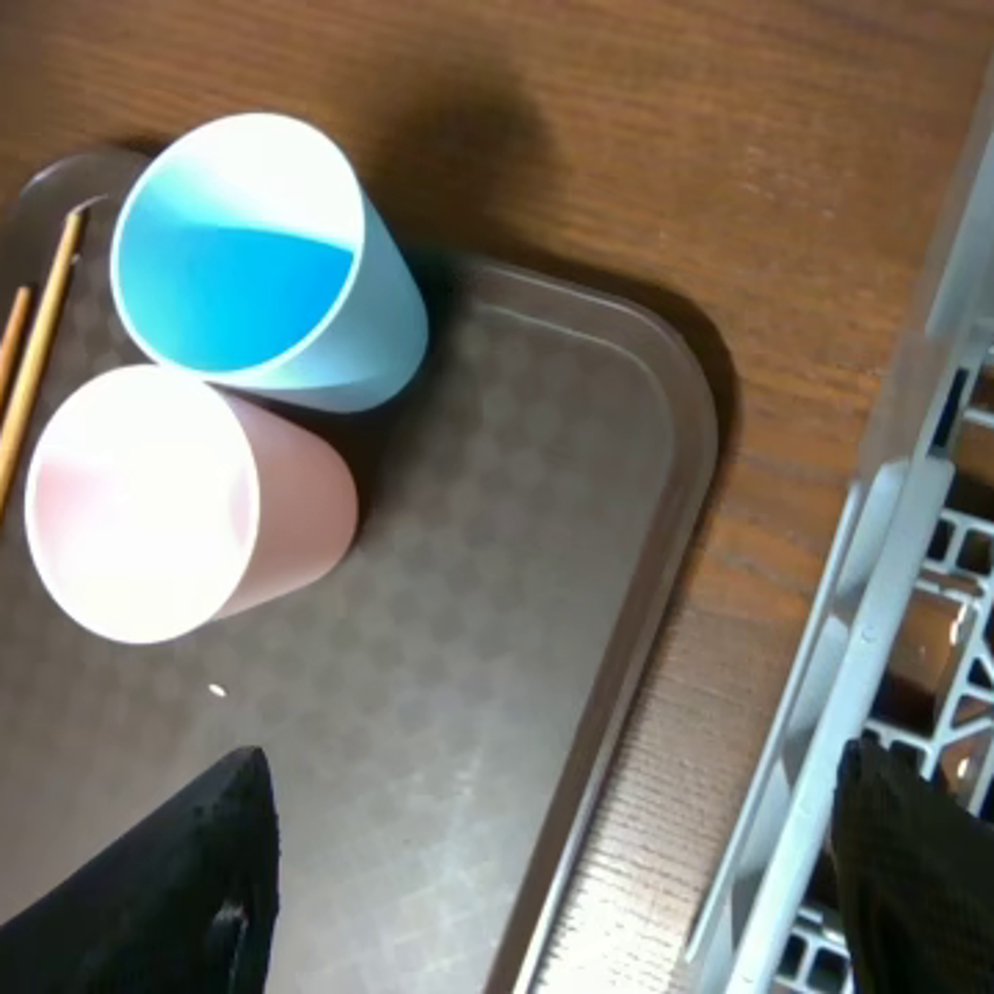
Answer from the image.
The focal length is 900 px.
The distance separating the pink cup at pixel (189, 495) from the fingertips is eight inches.
